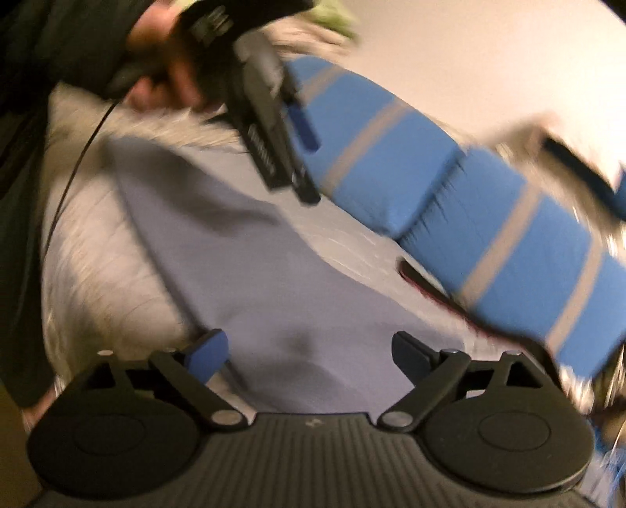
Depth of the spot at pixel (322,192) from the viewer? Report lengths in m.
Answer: 0.695
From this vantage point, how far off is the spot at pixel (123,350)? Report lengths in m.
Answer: 0.161
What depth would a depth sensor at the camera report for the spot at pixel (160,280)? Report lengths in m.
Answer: 0.214
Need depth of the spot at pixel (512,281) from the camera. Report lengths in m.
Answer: 0.483
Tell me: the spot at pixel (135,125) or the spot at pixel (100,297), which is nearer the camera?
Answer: spot at pixel (100,297)
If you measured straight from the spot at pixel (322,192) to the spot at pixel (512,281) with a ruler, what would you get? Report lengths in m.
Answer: 0.481
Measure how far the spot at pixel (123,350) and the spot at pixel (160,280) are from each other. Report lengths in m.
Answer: 0.069
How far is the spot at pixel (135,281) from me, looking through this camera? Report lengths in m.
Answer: 0.203
